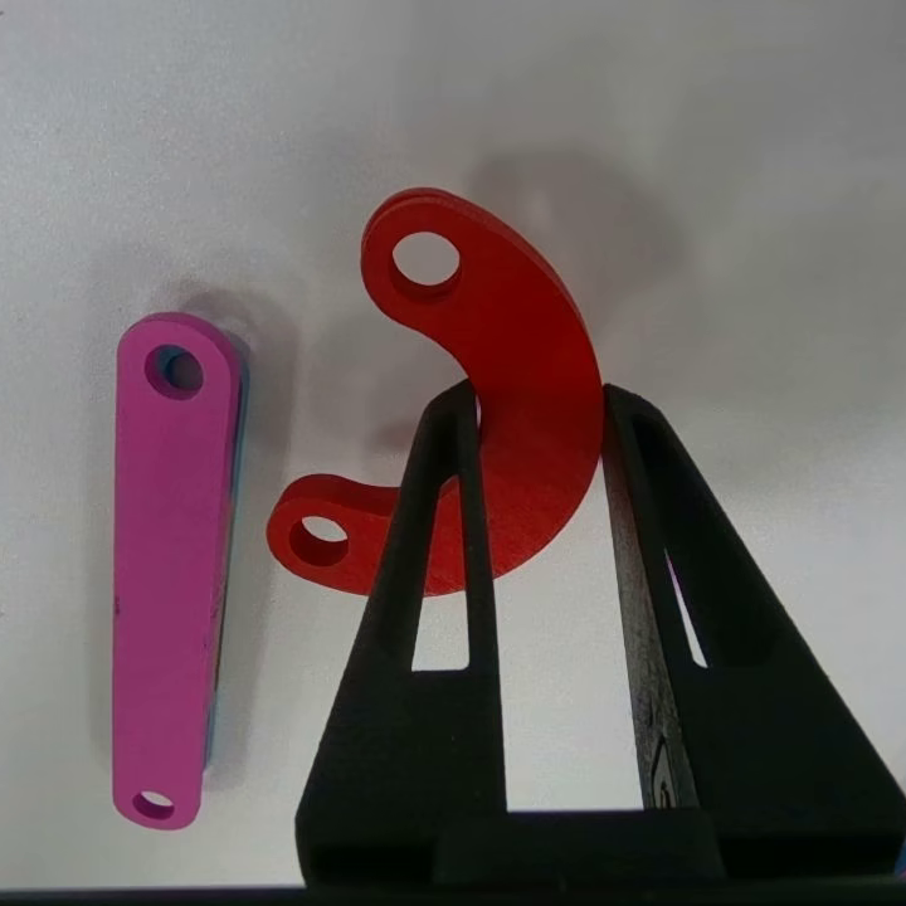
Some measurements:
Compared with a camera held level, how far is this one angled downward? 61°
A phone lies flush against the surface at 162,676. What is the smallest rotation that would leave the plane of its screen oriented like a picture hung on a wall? 90°
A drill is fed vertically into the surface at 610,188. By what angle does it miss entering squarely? 0°
